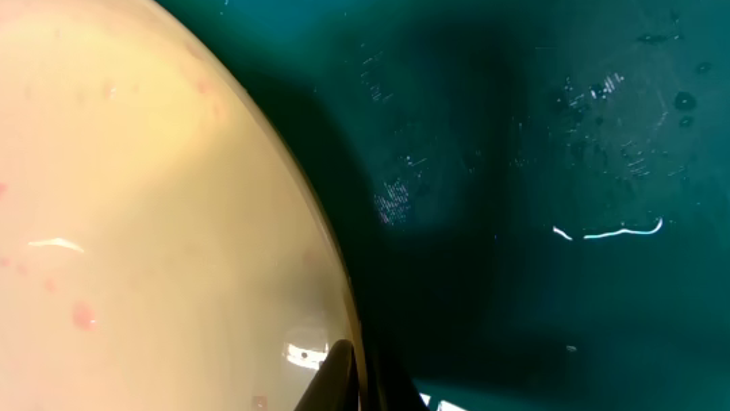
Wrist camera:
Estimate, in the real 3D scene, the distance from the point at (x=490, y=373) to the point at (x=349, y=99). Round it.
7 centimetres.

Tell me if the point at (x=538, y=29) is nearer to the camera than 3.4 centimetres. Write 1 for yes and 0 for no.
0

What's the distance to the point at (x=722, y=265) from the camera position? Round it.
8 centimetres.

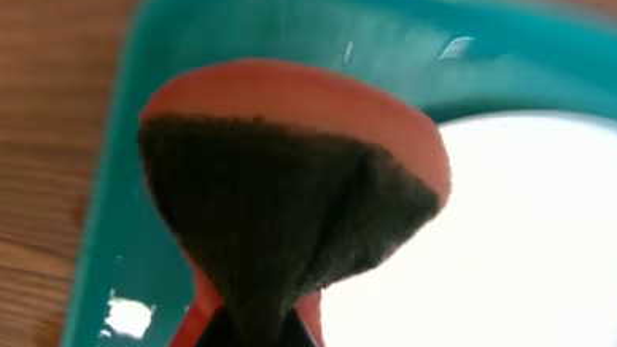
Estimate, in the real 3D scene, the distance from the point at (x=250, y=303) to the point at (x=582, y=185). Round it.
16 centimetres.

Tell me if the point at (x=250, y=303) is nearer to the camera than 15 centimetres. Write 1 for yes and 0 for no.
1

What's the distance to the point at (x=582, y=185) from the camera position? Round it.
20 centimetres.

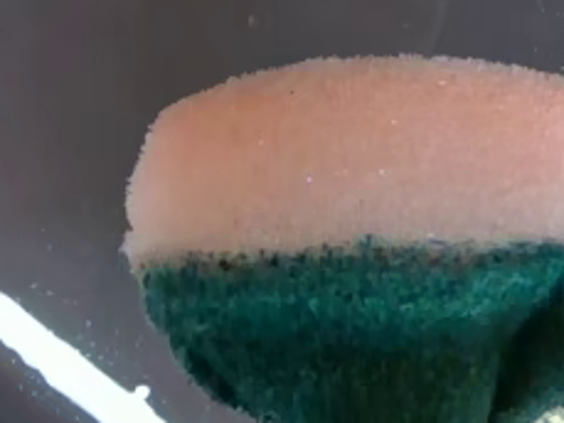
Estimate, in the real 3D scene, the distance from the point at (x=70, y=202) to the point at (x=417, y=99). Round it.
17 centimetres.

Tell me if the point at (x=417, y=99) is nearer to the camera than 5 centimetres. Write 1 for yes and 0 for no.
0

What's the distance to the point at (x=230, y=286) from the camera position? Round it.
7 centimetres.

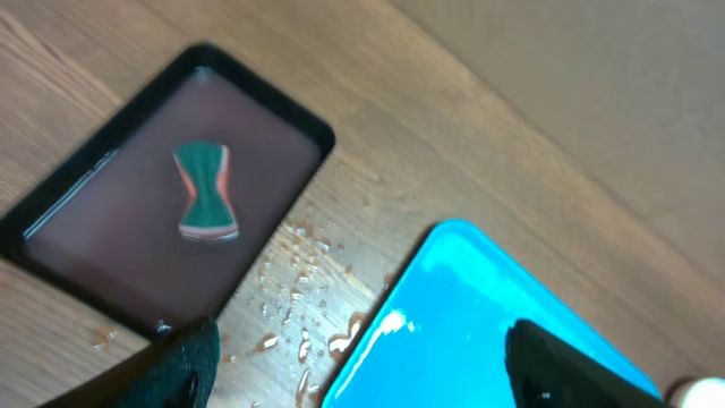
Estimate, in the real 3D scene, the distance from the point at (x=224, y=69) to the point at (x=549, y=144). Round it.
49 centimetres.

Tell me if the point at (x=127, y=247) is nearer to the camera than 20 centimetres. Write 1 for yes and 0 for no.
0

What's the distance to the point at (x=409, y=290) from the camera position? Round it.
43 centimetres.

